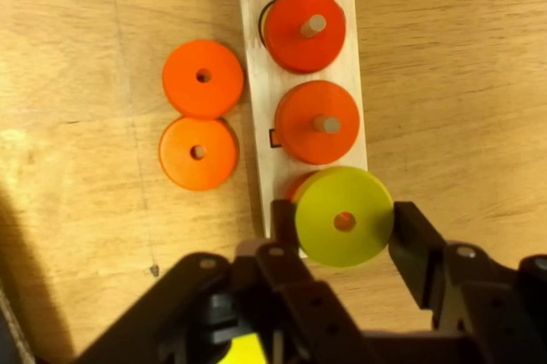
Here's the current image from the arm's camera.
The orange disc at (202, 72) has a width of 0.036 meters.
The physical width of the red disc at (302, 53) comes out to 0.037 meters.
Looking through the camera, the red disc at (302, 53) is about 0.205 meters away.
